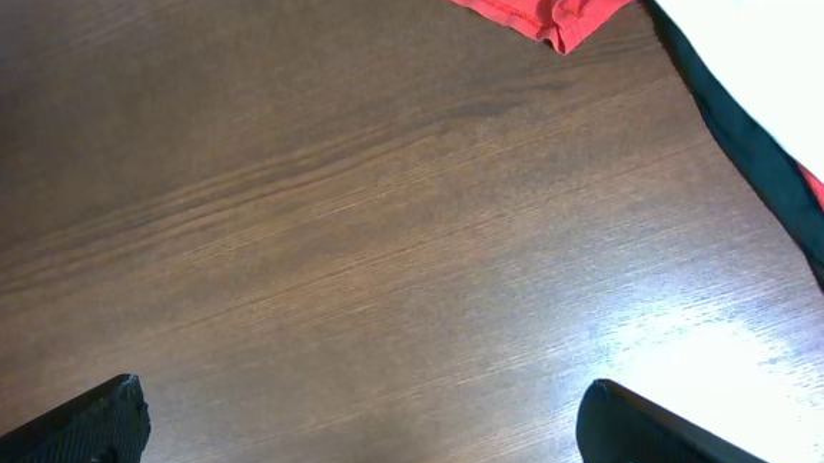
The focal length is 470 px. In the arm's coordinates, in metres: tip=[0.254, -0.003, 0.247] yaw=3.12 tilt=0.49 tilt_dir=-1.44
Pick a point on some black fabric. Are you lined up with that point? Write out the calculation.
Black fabric: pixel (758, 156)
Spot straight below the gripper: (390, 294)
Offset right in the picture: about 0.269 m
Offset up in the picture: about 0.103 m
Picture right, in the arm's axes = (cos(yaw), sin(yaw)) = (cos(3.12), sin(3.12)) = (-1.000, 0.022)
Picture up, in the arm's axes = (-sin(yaw), cos(yaw)) = (-0.022, -1.000)
Move = offset right * picture right + offset up * picture up = 0.269 * (-1.000, 0.022) + 0.103 * (-0.022, -1.000) = (-0.271, -0.097) m
New position = tip + move = (0.254, -0.003) + (-0.271, -0.097) = (-0.017, -0.100) m
Distance to move = sqrt((-0.271)^2 + (-0.097)^2) = 0.288 m
Lined up (within 0.02 m)? 0.288 >= 0.02, so no
